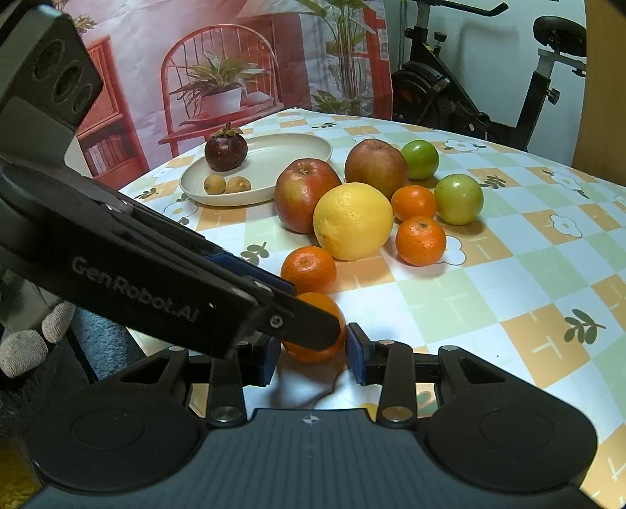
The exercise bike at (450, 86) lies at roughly 0.931 m from the camera.
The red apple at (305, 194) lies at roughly 0.224 m from the camera.
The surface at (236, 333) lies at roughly 0.081 m from the camera.
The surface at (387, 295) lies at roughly 0.194 m from the camera.
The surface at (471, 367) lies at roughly 0.076 m from the camera.
